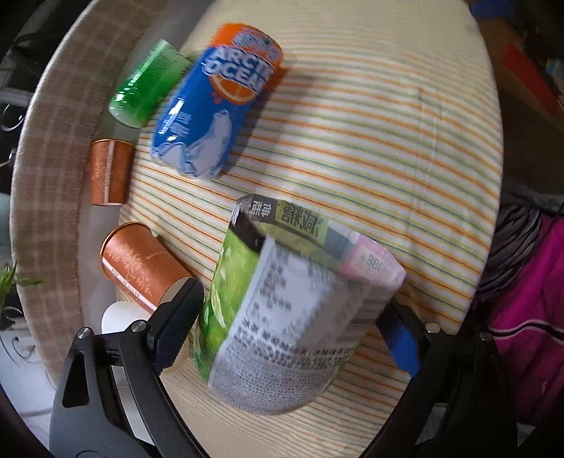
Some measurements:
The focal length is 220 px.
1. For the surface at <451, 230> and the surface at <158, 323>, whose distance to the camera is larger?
The surface at <451, 230> is further away.
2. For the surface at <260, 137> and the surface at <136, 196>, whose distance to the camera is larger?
The surface at <136, 196> is further away.
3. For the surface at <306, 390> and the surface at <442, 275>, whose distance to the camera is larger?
The surface at <442, 275> is further away.
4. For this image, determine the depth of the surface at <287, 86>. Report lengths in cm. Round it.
Depth: 16 cm.
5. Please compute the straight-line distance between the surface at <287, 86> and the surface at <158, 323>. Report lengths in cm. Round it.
About 19 cm apart.
